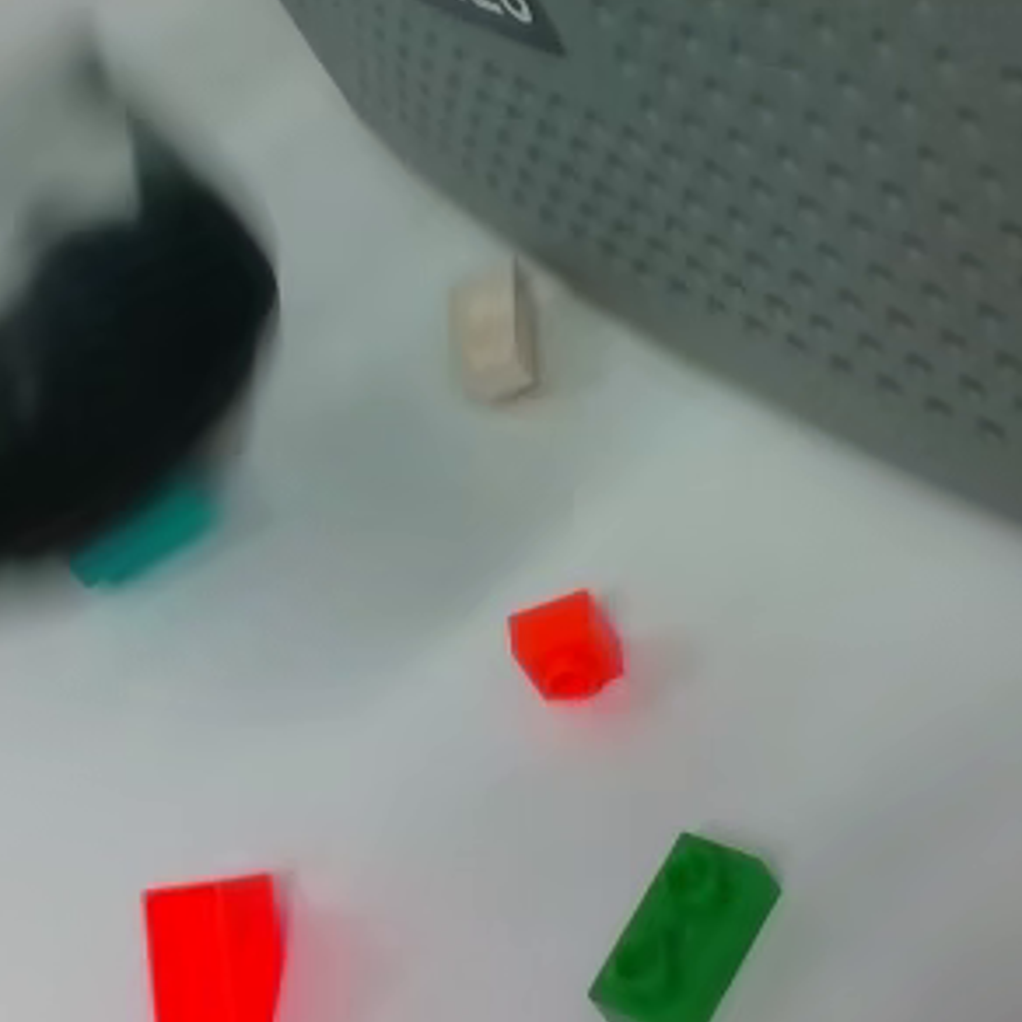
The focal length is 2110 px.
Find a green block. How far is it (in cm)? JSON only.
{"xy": [687, 939], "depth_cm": 33.4}
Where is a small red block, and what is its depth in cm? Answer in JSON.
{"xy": [215, 932], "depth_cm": 36.5}
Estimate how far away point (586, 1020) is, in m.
0.34
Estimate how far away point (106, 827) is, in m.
0.42
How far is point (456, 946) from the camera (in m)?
0.36
